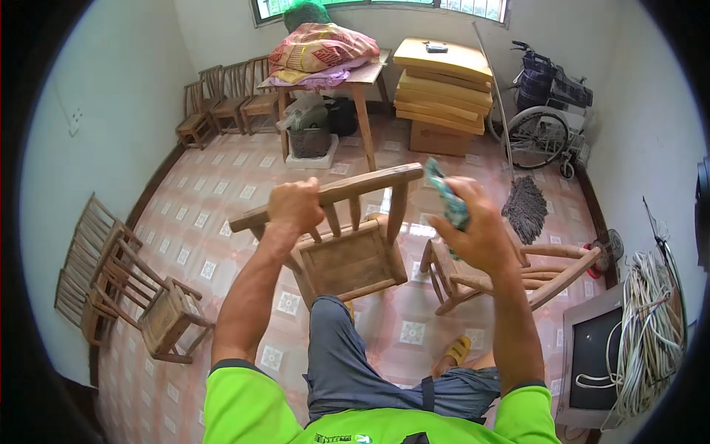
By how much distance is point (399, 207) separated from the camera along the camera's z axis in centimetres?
51.6

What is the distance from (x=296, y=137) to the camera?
1357mm

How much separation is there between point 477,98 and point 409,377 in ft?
4.600

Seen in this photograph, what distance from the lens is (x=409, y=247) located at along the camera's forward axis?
3.810 feet

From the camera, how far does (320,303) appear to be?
552 mm

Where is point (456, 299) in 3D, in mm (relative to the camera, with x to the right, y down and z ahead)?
(314, 298, 726)

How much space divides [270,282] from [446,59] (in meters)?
1.210

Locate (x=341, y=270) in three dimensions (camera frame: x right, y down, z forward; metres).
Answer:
(-0.091, 0.192, 0.780)

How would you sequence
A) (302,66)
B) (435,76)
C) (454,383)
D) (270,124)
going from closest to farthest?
(454,383), (302,66), (435,76), (270,124)

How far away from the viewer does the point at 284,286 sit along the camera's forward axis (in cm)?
103.0

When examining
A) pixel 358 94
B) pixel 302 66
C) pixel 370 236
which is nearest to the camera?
pixel 370 236

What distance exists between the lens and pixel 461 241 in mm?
281

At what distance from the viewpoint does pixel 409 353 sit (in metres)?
0.859

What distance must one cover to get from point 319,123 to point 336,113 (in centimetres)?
24.6

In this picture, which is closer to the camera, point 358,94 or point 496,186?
point 358,94

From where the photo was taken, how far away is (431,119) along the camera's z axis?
3.847 feet

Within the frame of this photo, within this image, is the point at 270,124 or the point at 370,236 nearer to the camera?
the point at 370,236

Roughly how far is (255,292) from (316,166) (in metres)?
1.268

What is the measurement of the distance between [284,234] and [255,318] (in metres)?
0.146

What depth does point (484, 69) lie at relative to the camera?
885 mm

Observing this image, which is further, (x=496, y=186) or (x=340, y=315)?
(x=496, y=186)

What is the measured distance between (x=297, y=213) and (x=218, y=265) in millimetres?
1104

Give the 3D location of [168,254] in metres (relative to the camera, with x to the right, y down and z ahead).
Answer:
(-1.387, 0.268, 1.120)
